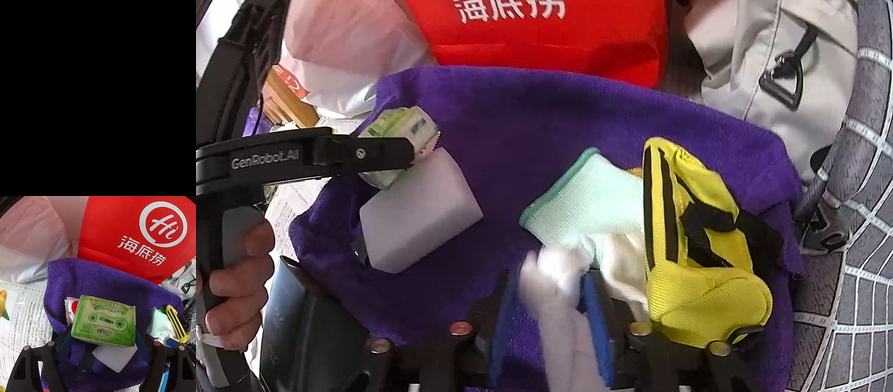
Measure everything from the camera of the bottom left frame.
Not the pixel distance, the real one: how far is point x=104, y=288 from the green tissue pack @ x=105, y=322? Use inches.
Around 3.5 in, point to point.

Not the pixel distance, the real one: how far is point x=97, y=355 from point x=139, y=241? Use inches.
Around 7.2 in, point to point.

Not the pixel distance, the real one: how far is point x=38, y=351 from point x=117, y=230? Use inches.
Around 7.1 in, point to point.

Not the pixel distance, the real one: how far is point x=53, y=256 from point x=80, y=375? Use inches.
Around 7.9 in, point to point.

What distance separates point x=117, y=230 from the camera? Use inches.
Close to 4.4 in.

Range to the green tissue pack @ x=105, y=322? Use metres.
0.096 m, roughly.

